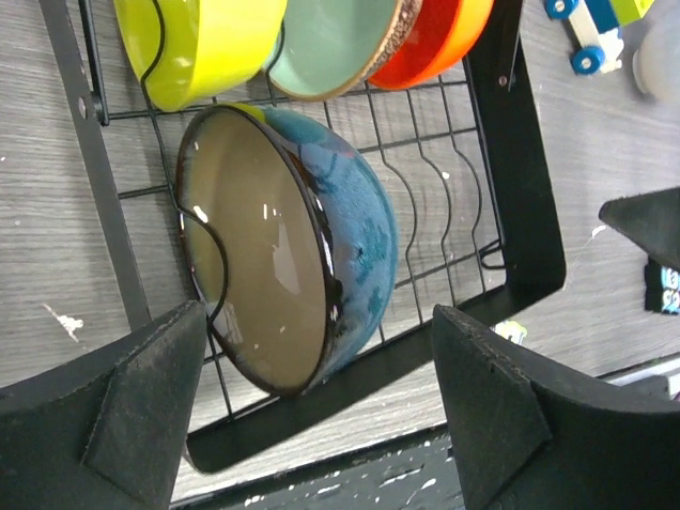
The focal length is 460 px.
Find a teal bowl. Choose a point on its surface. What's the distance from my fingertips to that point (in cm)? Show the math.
Where the fingertips would meet: at (317, 315), depth ~ 14.9 cm
Teal bowl: at (310, 232), depth ~ 15.0 cm
Ahead = object depth - fingertip depth = 15.0 - 14.9 = 0.1 cm
Right of the fingertips ~ -0.2 cm
Down from the fingertips ~ -2.7 cm
Straight-line distance = sqrt(ahead**2 + right**2 + down**2) = sqrt(0.1**2 + (-0.2)**2 + (-2.7)**2) = 2.7 cm
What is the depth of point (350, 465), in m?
0.308
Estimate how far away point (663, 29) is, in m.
0.501
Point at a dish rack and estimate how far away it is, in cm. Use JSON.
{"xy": [503, 241], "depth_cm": 36.5}
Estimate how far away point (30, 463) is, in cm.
6.1
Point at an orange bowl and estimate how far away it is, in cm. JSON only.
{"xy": [449, 26], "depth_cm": 24.0}
